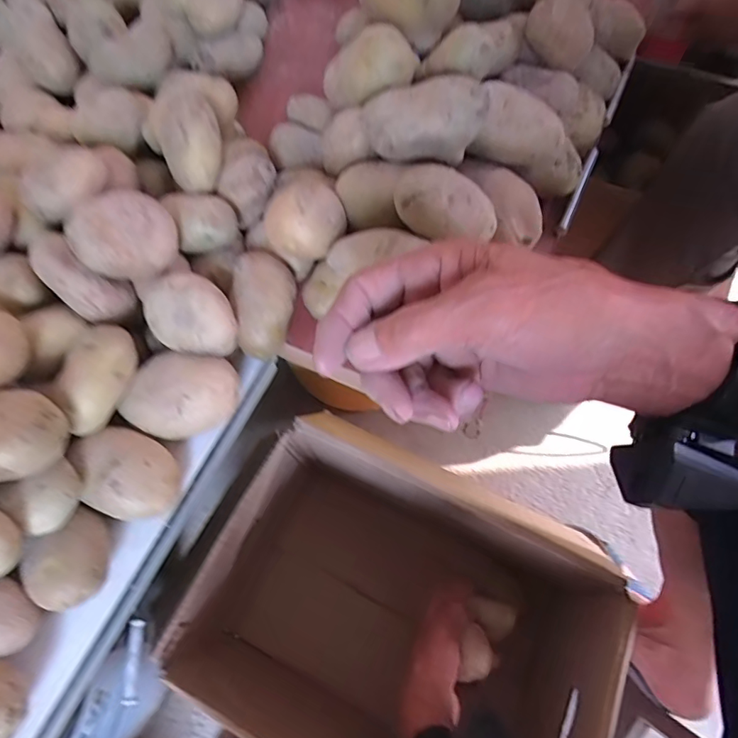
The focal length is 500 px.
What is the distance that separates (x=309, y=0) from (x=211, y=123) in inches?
12.82

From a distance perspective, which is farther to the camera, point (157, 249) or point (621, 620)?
point (621, 620)

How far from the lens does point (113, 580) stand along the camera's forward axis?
36.8 cm

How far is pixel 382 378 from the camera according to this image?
0.231m

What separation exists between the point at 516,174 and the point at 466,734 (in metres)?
0.478

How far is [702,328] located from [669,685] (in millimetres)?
532

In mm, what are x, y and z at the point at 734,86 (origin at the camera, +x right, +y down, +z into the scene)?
(538, -416, 729)

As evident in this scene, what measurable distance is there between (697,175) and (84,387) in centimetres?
57.0

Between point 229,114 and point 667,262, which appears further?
point 667,262

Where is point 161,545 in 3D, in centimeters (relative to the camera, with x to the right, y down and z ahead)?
(-16.0, 13.6, 38.1)

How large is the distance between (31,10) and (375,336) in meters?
0.627

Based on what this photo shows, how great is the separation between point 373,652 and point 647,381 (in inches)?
23.49

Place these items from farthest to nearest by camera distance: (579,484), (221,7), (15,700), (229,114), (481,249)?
(579,484) > (221,7) > (229,114) > (15,700) > (481,249)

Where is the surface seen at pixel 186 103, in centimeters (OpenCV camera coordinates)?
(-14.4, -20.9, 39.0)

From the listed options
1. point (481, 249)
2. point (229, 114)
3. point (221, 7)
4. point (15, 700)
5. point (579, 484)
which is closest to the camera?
point (481, 249)

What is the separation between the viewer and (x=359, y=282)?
239 mm

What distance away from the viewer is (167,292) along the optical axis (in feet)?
1.170

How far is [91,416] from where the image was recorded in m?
0.347

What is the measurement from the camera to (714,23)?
573 millimetres

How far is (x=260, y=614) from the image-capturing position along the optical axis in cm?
69.0

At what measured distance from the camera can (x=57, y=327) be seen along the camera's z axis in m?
0.369

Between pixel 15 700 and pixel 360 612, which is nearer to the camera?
pixel 15 700

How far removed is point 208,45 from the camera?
50.6 centimetres
